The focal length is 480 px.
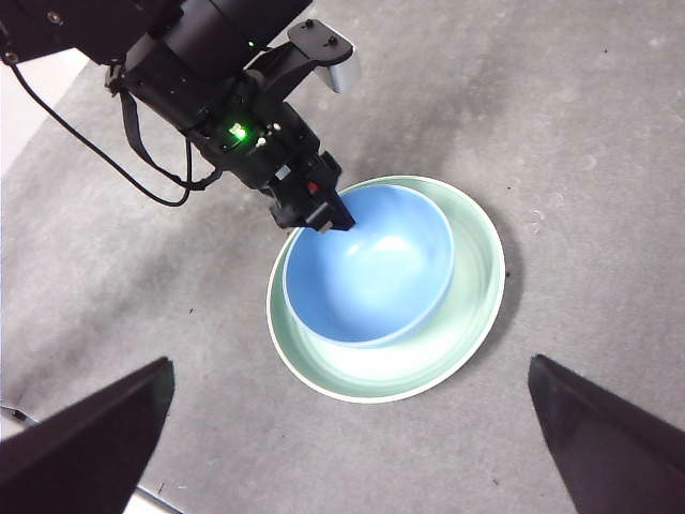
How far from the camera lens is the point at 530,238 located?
0.382m

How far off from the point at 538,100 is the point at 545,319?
0.211 metres

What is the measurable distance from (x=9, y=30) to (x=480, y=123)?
0.361m

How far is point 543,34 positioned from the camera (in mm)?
475

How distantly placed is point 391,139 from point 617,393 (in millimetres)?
297

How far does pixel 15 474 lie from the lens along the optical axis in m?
0.073

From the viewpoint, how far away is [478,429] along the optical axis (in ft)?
1.086

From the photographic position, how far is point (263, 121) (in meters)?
0.305

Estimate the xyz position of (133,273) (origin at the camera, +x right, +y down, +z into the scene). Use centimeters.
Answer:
(-23.7, 2.0, 52.8)

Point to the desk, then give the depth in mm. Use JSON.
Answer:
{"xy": [599, 127], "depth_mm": 404}

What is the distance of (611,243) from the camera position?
356mm

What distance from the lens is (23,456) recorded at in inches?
3.04

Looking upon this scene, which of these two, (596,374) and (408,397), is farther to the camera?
(408,397)

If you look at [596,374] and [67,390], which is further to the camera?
[67,390]

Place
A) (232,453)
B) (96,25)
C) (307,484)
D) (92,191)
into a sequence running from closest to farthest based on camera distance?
(96,25), (307,484), (232,453), (92,191)

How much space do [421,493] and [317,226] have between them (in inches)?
7.92

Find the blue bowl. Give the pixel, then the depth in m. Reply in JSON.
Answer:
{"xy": [369, 266], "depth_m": 0.418}

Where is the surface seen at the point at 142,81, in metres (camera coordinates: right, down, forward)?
(-0.114, -0.096, 0.267)

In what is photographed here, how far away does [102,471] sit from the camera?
0.308 feet

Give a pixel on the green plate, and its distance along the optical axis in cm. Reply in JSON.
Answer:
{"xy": [470, 290], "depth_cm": 37.7}
